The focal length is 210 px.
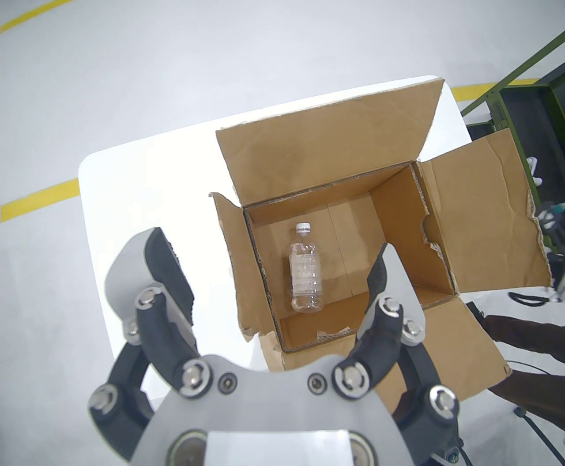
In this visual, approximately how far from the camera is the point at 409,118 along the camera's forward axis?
0.288m

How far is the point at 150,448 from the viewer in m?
0.048

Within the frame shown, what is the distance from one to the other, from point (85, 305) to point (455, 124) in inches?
65.74

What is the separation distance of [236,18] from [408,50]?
3.696 ft

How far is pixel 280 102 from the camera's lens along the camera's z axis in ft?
3.905

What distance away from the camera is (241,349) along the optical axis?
0.463 metres

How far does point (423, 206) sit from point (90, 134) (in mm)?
1601

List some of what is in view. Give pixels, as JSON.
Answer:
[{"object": "clear water bottle", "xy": [304, 273]}]

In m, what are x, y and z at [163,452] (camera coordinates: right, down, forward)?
(-0.027, 0.053, 0.047)

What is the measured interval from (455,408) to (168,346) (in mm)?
93

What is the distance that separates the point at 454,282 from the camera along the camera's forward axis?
0.331 metres

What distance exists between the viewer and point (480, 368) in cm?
26.2

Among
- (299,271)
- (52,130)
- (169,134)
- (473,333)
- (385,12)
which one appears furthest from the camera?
(385,12)

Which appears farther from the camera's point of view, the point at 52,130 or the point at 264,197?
the point at 52,130

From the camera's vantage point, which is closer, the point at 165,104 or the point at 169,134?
the point at 169,134

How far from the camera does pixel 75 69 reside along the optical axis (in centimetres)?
117.5

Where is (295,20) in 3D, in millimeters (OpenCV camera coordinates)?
(128, -1383, 1271)

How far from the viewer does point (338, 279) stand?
482 mm
